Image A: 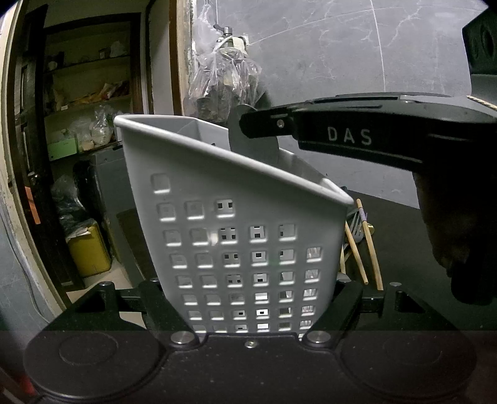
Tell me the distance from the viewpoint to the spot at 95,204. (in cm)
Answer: 132
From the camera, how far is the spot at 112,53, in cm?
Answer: 131
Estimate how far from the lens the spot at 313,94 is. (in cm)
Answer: 51
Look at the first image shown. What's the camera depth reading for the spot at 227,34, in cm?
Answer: 57
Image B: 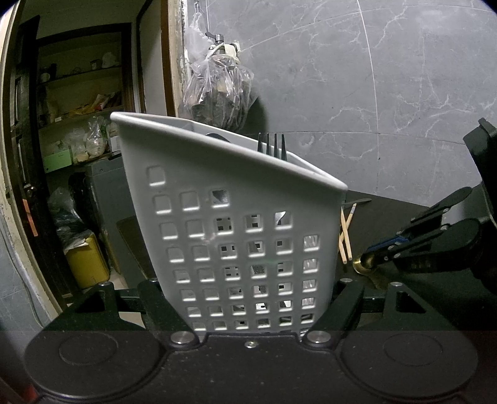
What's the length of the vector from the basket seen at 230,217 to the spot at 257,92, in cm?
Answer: 68
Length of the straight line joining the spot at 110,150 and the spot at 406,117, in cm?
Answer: 195
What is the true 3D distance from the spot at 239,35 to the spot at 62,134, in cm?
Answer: 158
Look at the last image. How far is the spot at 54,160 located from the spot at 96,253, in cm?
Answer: 79
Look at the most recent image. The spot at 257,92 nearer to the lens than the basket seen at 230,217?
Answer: No
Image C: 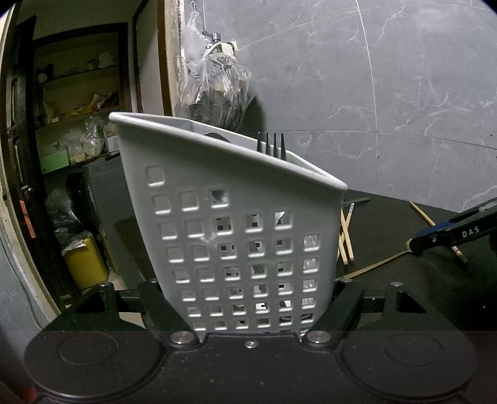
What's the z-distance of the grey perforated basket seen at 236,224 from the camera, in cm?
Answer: 8
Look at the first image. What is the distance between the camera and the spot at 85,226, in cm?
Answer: 126
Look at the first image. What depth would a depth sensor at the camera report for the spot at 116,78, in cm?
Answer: 143
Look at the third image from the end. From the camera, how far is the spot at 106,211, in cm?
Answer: 101
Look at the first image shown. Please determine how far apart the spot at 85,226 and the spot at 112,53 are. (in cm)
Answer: 140
